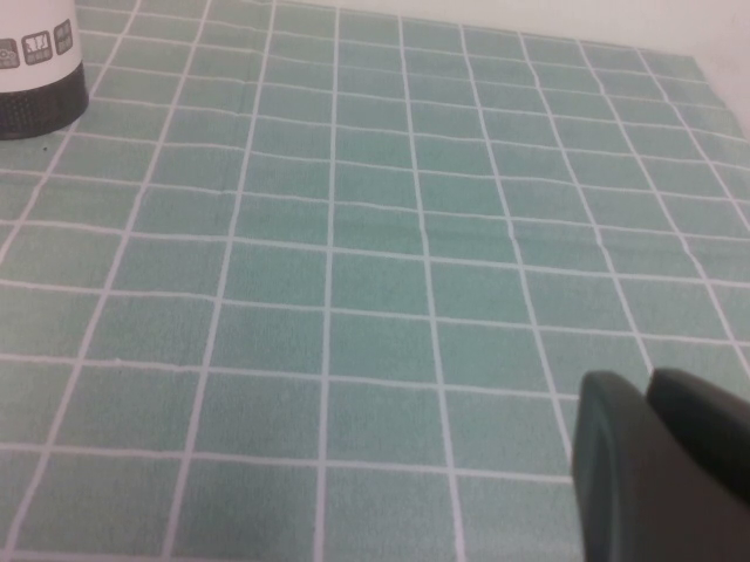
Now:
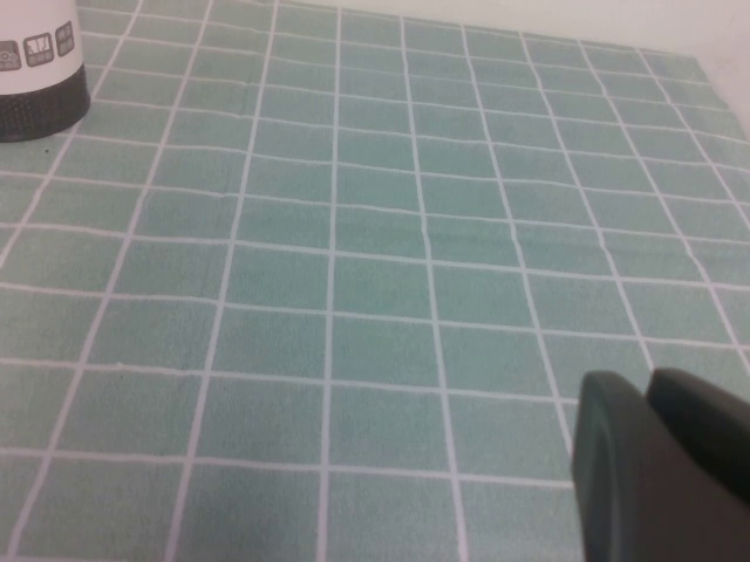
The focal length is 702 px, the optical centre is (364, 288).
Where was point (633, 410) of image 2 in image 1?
on the gripper
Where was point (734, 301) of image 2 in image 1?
[730, 297]
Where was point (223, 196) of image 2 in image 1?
[221, 193]
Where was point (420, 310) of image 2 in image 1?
[417, 307]
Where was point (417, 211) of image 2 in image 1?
[415, 208]
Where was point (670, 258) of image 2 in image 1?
[667, 255]
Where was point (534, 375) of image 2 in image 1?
[532, 371]
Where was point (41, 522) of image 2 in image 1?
[40, 516]
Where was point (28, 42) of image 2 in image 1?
[27, 40]
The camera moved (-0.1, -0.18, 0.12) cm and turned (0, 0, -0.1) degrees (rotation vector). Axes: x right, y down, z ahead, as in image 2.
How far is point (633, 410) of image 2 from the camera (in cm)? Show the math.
In image 1: it moves with the camera, so can't triangulate
Estimated depth ≈ 10.0 cm
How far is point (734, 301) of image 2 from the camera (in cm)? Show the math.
In image 1: (730, 297)
Lens distortion: small
Corrected for the turn = (730, 297) rotated by (0, 0, 0.1) degrees = (730, 298)
Parallax in x = 730 - 734 = -4 px, too small to triangulate
Estimated depth ≈ 40.3 cm
